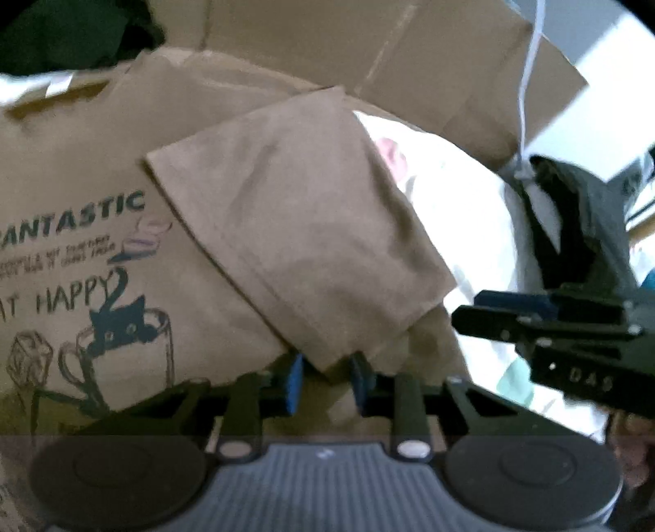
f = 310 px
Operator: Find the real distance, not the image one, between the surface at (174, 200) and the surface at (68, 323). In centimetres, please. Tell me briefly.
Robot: Close to 8.3 centimeters.
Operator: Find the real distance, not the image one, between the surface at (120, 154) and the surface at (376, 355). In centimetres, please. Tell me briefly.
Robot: Close to 19.0 centimeters.
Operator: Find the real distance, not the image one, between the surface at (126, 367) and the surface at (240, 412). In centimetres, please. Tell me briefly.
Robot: Close to 6.9 centimeters.
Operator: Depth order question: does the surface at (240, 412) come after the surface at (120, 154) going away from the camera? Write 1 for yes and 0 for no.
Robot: 0
